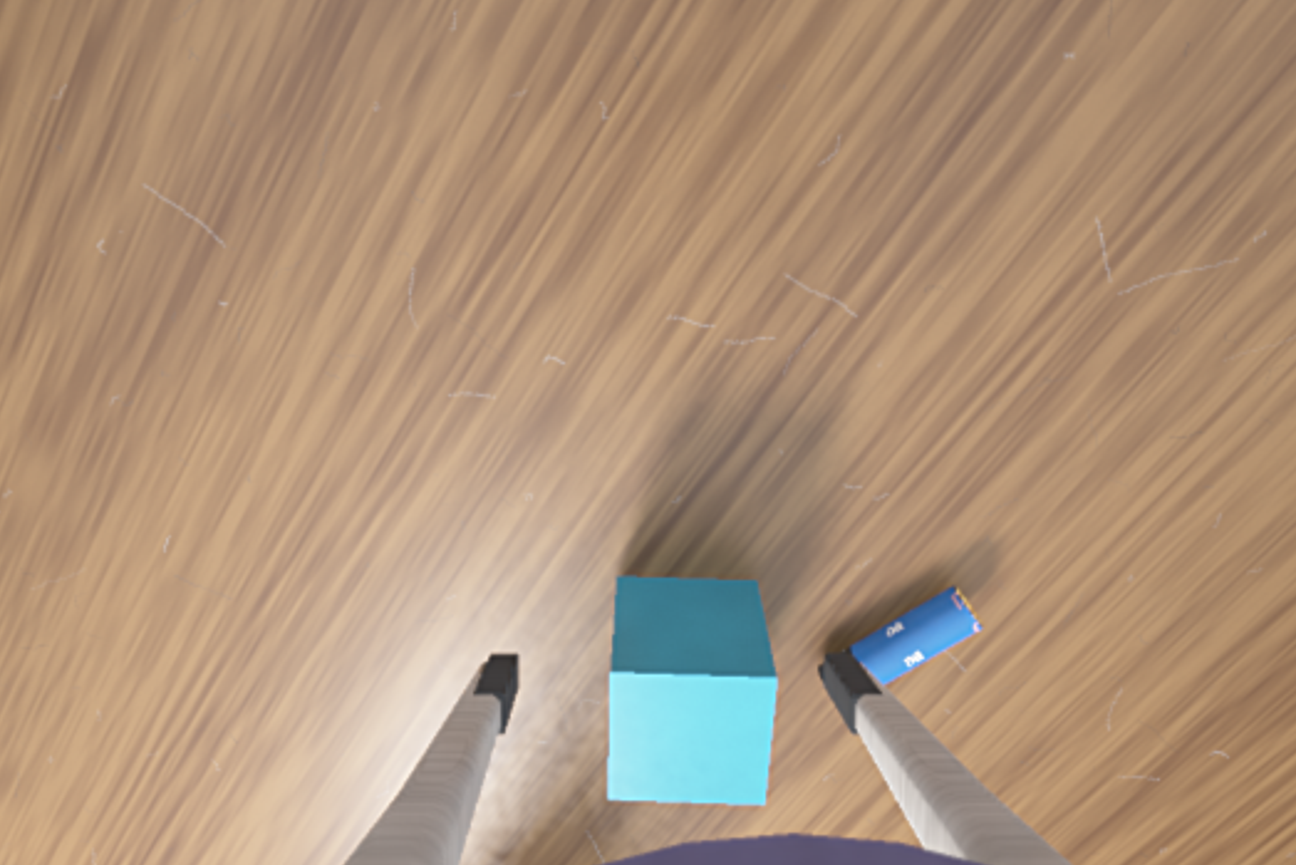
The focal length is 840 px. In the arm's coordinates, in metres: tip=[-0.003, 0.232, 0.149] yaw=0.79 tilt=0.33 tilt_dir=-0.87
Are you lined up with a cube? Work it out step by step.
Cube: at (690, 692)
Spot straight below the gripper: (664, 470)
Gap right in the picture: about 0.008 m
Gap up in the picture: about -0.043 m
Picture right, in the arm's axes = (cos(yaw), sin(yaw)) = (cos(0.79), sin(0.79)) = (0.704, 0.710)
Picture up, in the arm's axes = (-sin(yaw), cos(yaw)) = (-0.710, 0.704)
Move = gap right * picture right + gap up * picture up = 0.008 * (0.704, 0.710) + (-0.043) * (-0.710, 0.704) = (0.036, -0.025) m
Goal = tip + move = (-0.003, 0.232) + (0.036, -0.025) = (0.033, 0.207) m
Length of the move = sqrt(0.036^2 + (-0.025)^2) = 0.044 m
Lined up (within 0.02 m)? 0.044 >= 0.02, so no
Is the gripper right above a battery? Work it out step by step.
Battery: at (915, 635)
Spot straight below the gripper: (664, 470)
Gap right in the picture: about 0.077 m
Gap up in the picture: about -0.048 m
Picture right, in the arm's axes = (cos(yaw), sin(yaw)) = (cos(0.79), sin(0.79)) = (0.704, 0.710)
Picture up, in the arm's axes = (-sin(yaw), cos(yaw)) = (-0.710, 0.704)
Move = gap right * picture right + gap up * picture up = 0.077 * (0.704, 0.710) + (-0.048) * (-0.710, 0.704) = (0.088, 0.021) m
Goal = tip + move = (-0.003, 0.232) + (0.088, 0.021) = (0.085, 0.253) m
Length of the move = sqrt(0.088^2 + 0.021^2) = 0.090 m
Lined up (within 0.02 m)? 0.090 >= 0.02, so no
